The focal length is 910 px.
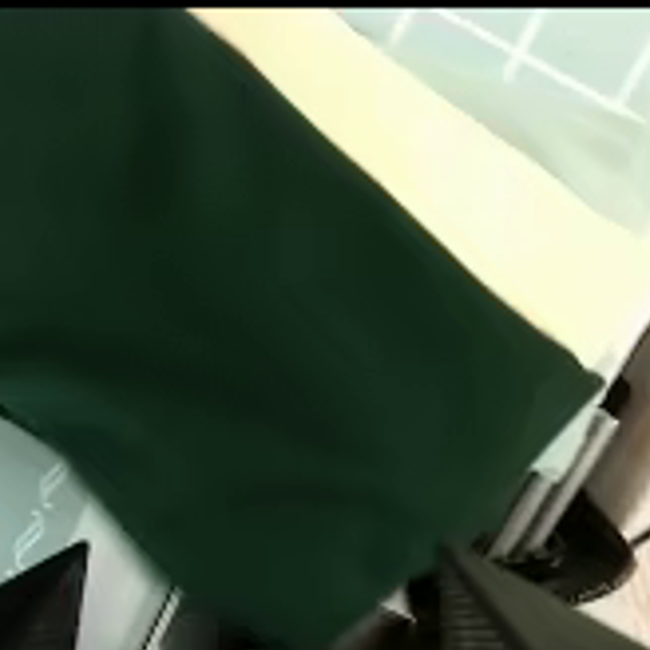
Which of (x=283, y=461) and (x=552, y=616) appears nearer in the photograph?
(x=552, y=616)

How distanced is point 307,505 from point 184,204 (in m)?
0.14

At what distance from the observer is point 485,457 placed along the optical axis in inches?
16.38

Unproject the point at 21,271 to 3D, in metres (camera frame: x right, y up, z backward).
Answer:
(-0.132, 0.024, -0.390)

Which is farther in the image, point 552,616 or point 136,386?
point 136,386

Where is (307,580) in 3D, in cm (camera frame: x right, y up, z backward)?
(-0.8, -11.9, -41.6)

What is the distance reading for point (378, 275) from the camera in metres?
0.40

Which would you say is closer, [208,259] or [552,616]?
[552,616]

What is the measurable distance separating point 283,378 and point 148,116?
12.5cm

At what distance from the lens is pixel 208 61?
15.07 inches

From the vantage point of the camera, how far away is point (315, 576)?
1.363 ft

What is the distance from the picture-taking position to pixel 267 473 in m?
0.40

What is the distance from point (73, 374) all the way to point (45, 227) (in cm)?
6.5

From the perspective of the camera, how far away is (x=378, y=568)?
41.8cm

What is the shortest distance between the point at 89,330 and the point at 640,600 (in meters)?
0.33

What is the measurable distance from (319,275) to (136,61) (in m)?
0.12

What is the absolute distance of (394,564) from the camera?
0.42 metres

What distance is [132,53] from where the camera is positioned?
383 millimetres

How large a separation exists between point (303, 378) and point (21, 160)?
15.3 centimetres

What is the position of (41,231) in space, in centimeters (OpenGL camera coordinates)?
(-12.3, 4.1, -39.0)

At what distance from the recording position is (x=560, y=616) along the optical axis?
15.3 cm
